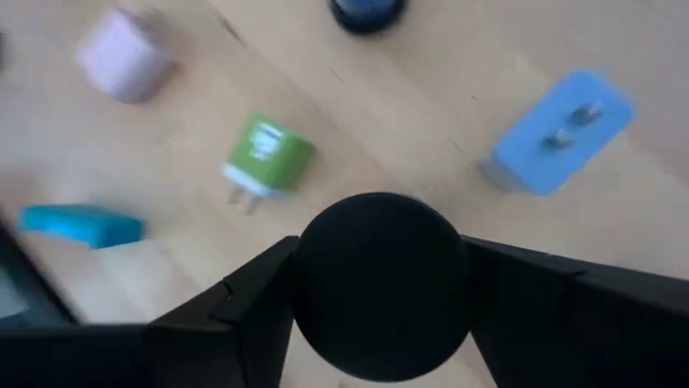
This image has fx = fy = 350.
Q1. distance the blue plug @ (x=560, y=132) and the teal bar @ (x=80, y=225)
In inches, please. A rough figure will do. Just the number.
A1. 10

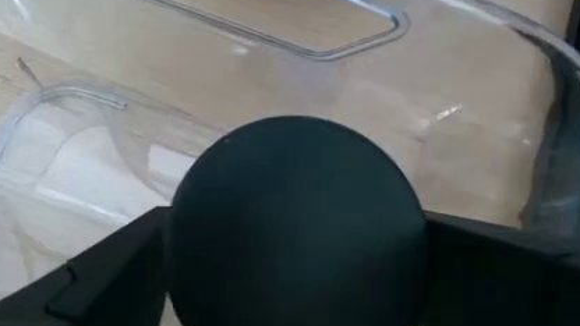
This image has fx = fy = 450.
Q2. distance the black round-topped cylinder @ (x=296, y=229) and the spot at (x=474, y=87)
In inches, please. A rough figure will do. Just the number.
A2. 7

